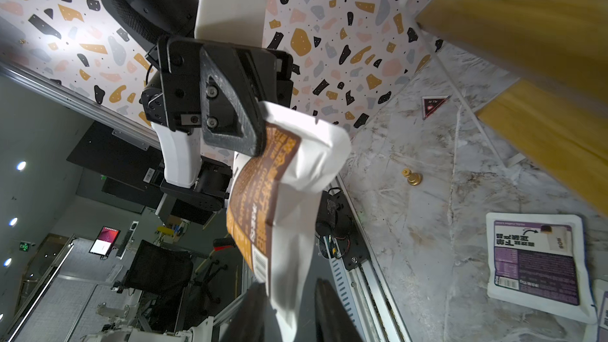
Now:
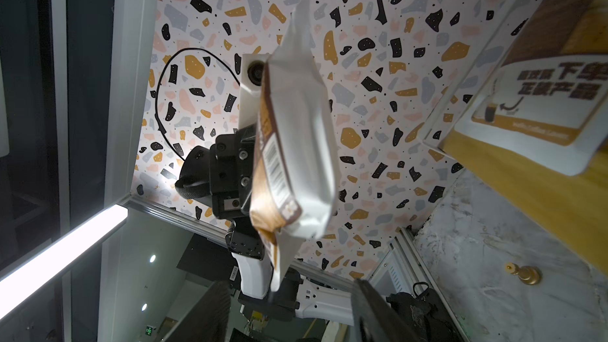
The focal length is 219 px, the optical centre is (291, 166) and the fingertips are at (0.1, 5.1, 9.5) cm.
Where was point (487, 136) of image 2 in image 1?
out of view
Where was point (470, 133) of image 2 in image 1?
out of view
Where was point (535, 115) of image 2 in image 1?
out of view
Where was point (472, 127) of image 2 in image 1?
out of view
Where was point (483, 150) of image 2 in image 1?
[462, 13]
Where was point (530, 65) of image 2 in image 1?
out of view
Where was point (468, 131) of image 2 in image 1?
out of view
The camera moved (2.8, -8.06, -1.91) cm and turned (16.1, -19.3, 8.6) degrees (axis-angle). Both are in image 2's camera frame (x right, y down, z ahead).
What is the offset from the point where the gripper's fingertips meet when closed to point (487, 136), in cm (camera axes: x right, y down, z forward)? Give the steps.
Match in image 1: out of view, so can't triangulate
Depth by eye ~ 16.0 cm
Right of the camera ~ 14.3 cm
Down from the camera ~ -2.0 cm
Offset = (right, down, depth) - fingertips = (14.3, -2.0, 16.0) - (0.1, 5.1, 9.5) = (14.2, -7.1, 6.5) cm
Would closing now pinch that exact spot? no
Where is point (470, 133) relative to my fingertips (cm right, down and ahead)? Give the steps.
Match in image 1: out of view, so can't triangulate
Depth by eye ~ 17.6 cm
Right of the camera ~ 14.4 cm
Down from the camera ~ -2.4 cm
Offset = (right, down, depth) - fingertips = (14.4, -2.4, 17.6) - (0.1, 5.1, 9.5) = (14.3, -7.5, 8.1) cm
Would closing now pinch that exact spot? no
